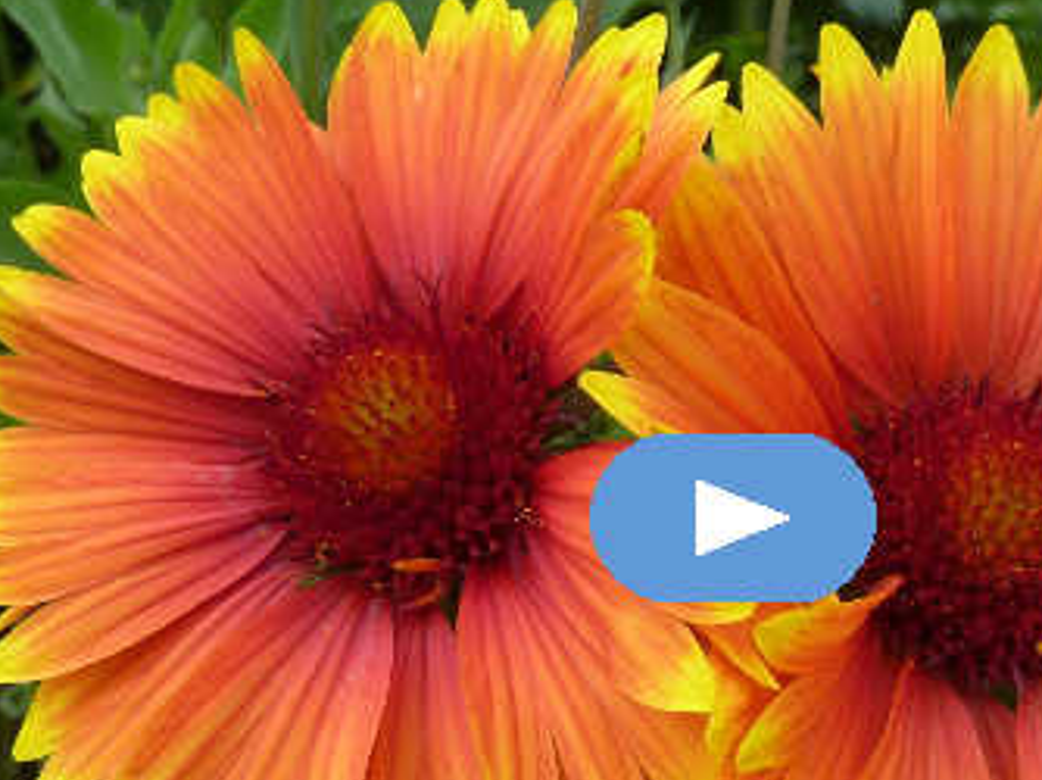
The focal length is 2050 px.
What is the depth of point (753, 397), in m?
0.139
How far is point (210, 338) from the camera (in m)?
0.163
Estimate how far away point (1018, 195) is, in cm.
16.0
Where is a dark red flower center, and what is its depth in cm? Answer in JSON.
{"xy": [993, 535], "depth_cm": 16.6}
